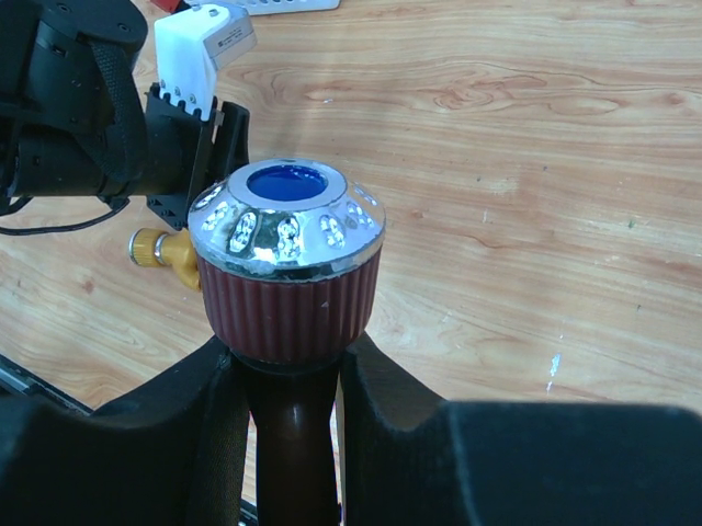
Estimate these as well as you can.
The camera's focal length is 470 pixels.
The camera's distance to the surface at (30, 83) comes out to 22 cm.
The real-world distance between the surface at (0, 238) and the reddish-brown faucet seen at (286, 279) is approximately 69 cm.
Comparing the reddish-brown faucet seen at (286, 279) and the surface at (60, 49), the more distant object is the surface at (60, 49).
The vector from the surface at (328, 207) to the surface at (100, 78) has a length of 20 cm.
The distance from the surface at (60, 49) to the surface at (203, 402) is 21 cm.
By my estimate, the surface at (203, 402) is 8 cm from the camera.
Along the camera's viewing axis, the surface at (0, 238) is 59 cm out.
